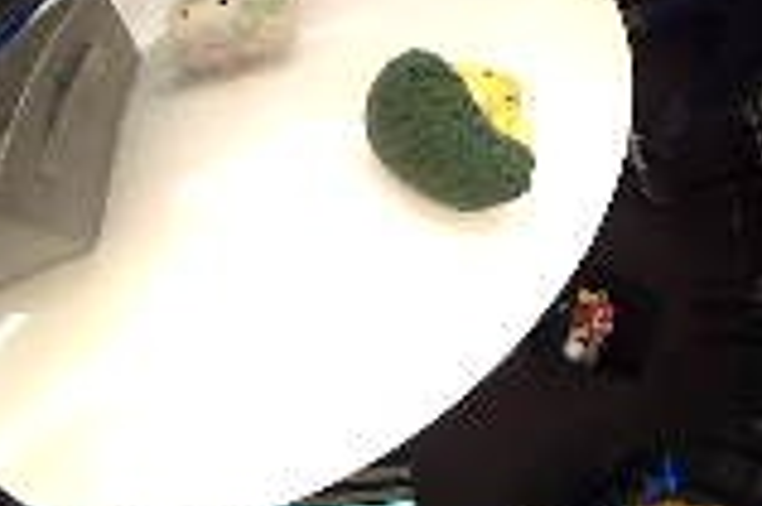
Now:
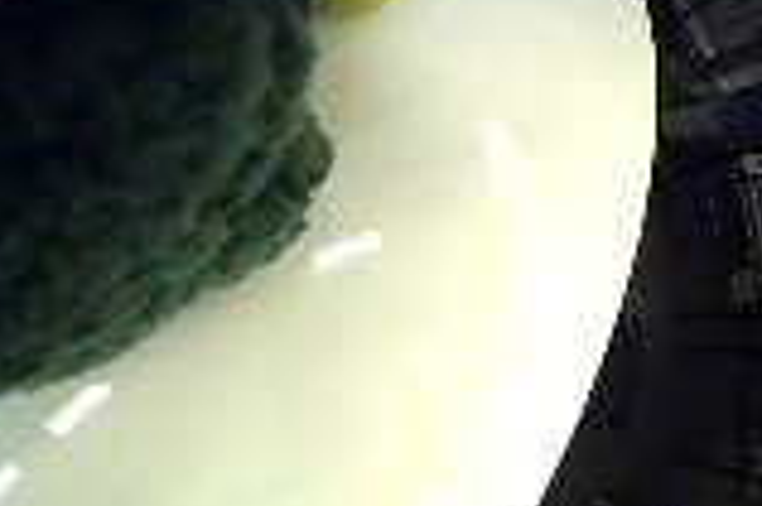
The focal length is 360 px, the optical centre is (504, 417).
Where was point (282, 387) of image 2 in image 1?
[496, 224]
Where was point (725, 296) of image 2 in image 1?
[750, 293]
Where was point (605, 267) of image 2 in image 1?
[593, 212]
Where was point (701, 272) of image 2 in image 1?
[728, 270]
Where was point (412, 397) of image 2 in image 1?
[529, 236]
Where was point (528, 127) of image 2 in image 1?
[570, 163]
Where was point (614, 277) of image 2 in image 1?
[597, 215]
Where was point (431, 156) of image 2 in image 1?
[540, 171]
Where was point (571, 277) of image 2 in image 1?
[580, 213]
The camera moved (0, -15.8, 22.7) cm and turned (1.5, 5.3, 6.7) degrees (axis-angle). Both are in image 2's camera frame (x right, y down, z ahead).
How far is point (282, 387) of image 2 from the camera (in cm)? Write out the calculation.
Match in image 1: (496, 224)
Lens distortion: too large to triangulate
Estimated depth ≈ 8.1 cm
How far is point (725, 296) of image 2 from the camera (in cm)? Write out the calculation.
Match in image 1: (750, 293)
Lens distortion: too large to triangulate
Estimated depth ≈ 149.7 cm
